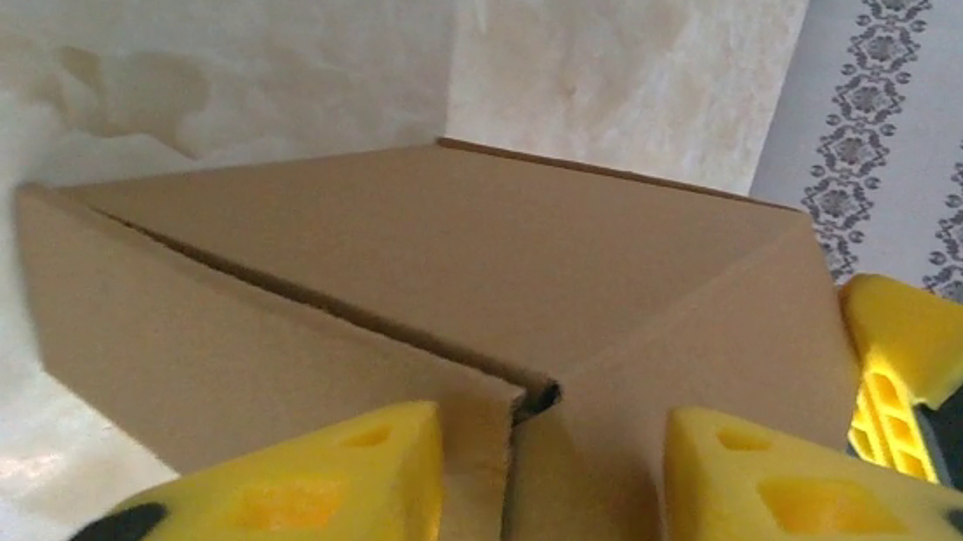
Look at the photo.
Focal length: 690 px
L/R offset to the box at (234, 309) = left 2 inches
